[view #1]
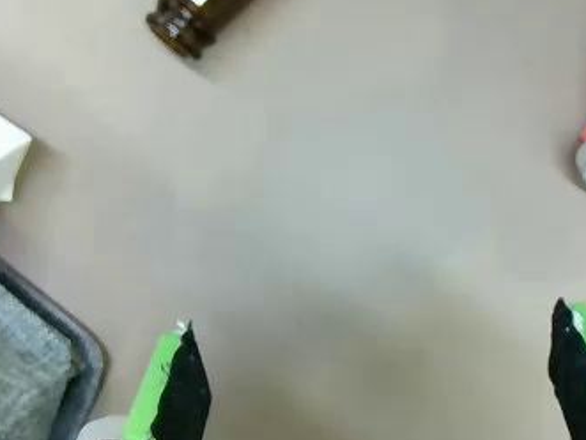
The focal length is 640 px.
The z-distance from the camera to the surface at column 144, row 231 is 249 mm.
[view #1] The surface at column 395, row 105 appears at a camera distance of 254 mm.
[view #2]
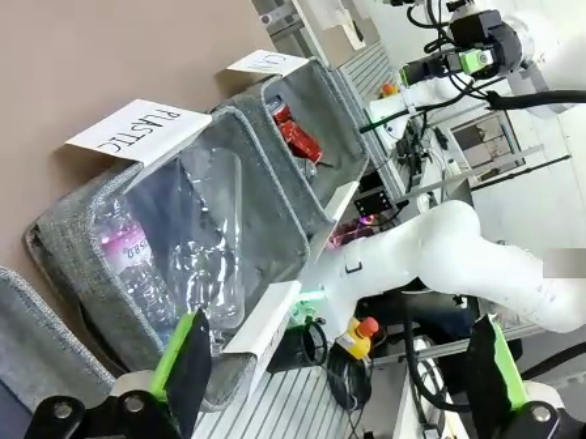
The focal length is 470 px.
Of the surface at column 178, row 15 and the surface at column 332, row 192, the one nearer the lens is the surface at column 178, row 15.
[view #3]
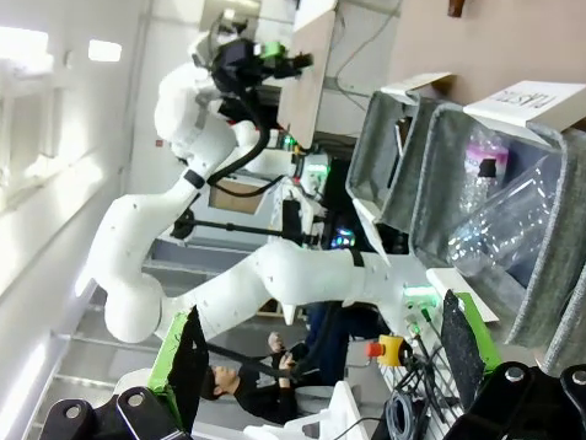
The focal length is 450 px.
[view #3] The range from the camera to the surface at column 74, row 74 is 3375 mm.
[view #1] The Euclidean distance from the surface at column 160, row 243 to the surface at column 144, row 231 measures 8 mm.
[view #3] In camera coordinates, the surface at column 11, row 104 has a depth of 2445 mm.
